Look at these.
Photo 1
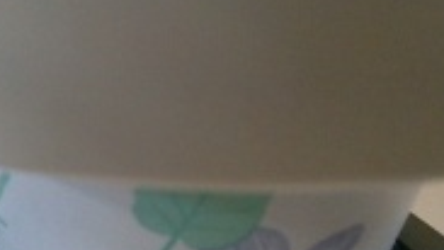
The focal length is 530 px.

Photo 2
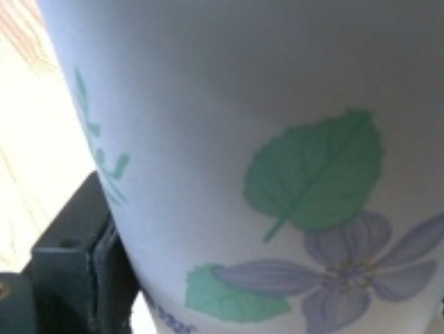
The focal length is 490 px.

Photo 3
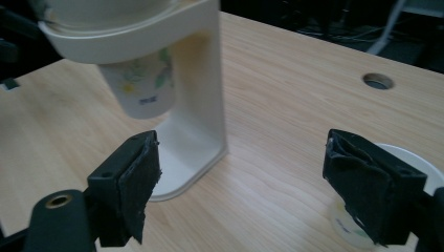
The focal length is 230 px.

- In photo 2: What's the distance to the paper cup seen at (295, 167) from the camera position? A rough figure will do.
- 46 millimeters
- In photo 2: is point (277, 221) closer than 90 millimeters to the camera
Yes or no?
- yes
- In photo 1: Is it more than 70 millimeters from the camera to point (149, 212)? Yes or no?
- no
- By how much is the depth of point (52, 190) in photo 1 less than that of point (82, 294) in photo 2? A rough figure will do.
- 22 millimeters
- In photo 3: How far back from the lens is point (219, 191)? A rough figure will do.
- 263 millimeters
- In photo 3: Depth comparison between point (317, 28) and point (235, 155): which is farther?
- point (317, 28)
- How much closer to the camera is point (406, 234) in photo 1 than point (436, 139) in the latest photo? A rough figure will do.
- 212 millimeters
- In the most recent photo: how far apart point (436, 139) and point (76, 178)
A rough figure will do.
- 468 millimeters
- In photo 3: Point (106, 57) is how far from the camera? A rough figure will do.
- 142 millimeters
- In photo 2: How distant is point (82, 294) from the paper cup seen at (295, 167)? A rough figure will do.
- 40 millimeters
